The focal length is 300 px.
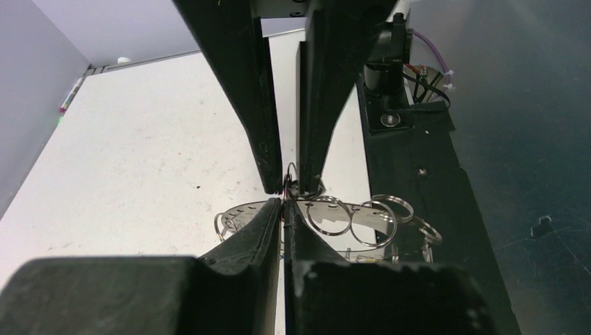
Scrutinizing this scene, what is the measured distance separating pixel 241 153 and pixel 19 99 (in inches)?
22.60

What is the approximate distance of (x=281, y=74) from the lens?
633 millimetres

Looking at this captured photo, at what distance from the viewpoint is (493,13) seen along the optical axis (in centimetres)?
58.4

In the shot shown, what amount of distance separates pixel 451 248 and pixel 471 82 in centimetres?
29.8

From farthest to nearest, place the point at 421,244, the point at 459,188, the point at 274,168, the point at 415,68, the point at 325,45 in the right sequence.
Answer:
the point at 415,68
the point at 459,188
the point at 421,244
the point at 274,168
the point at 325,45

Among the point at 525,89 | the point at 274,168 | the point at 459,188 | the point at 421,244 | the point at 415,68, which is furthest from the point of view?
the point at 415,68

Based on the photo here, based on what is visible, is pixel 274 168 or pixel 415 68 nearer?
pixel 274 168

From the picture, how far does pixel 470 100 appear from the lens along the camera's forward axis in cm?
48.4

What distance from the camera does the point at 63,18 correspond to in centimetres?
77.1

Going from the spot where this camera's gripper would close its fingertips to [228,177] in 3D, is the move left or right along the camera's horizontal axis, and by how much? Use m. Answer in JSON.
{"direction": "left", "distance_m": 0.106}

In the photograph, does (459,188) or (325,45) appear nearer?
(325,45)

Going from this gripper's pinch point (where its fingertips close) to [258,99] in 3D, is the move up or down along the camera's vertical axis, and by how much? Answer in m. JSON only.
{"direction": "up", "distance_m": 0.040}

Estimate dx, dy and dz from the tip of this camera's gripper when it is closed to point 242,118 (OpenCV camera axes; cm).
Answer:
(-1.3, -3.5, -4.5)

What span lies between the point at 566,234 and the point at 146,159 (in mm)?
656

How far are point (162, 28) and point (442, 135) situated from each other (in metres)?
0.726

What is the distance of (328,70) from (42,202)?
2.341 feet

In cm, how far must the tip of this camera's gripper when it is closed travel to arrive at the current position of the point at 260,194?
33.4

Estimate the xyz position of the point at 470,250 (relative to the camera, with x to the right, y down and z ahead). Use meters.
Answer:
(0.214, 0.095, 0.362)

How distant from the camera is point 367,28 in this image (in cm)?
8.5

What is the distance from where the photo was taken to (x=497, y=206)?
0.384 m

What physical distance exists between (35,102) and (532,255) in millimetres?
1012

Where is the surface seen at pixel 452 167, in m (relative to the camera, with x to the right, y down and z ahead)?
(0.226, -0.006, 0.426)

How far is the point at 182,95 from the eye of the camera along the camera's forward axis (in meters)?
0.669

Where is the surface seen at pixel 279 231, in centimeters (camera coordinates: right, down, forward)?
(-0.6, 2.4, 12.2)

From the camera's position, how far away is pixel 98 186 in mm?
576

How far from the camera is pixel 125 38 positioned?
2.651 ft

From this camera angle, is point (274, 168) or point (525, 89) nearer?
point (274, 168)
